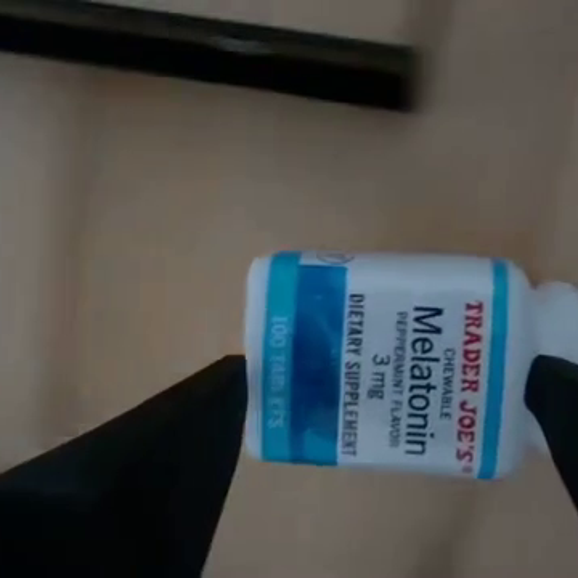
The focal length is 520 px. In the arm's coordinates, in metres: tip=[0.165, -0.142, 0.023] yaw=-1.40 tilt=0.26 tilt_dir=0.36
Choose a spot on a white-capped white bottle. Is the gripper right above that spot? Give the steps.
White-capped white bottle: at (397, 339)
Spot straight below the gripper: (400, 384)
Error right in the image ≈ 0.000 m
Error up in the image ≈ 0.010 m
Image right, in the arm's axes = (cos(yaw), sin(yaw)) = (cos(-1.40), sin(-1.40)) = (0.170, -0.985)
Image up, in the arm's axes = (-sin(yaw), cos(yaw)) = (0.985, 0.170)
Move = error right × image right + error up × image up = 0.000 × (0.170, -0.985) + 0.010 × (0.985, 0.170) = (0.010, 0.002) m
New position = tip + move = (0.165, -0.142) + (0.010, 0.002) = (0.175, -0.140) m
Length of the move = √(0.010² + 0.002²) = 0.010 m
Lined up (within 0.02 m)? 0.010 < 0.02, so yes
